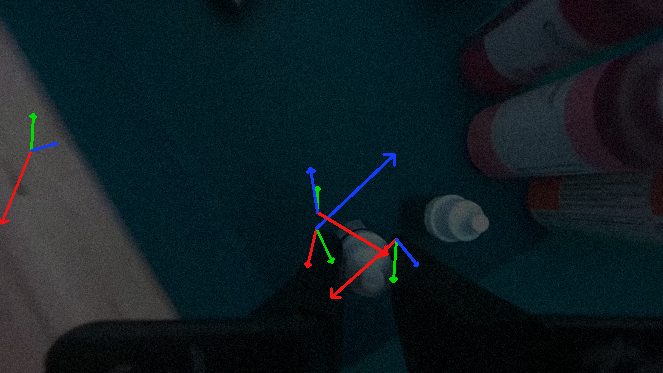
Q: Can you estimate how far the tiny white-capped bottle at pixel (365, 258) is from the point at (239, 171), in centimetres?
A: about 8.8 cm
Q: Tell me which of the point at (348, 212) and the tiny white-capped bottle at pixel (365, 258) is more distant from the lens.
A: the point at (348, 212)
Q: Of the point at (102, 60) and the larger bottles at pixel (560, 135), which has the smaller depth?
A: the larger bottles at pixel (560, 135)
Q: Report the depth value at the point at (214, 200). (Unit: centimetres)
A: about 15.6 cm
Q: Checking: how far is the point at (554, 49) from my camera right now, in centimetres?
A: about 12.6 cm
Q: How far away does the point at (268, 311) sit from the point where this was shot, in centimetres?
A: about 6.1 cm
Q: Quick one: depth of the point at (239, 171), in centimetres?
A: about 15.8 cm
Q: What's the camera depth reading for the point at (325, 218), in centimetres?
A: about 16.3 cm
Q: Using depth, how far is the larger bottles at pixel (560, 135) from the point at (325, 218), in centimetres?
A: about 10.1 cm
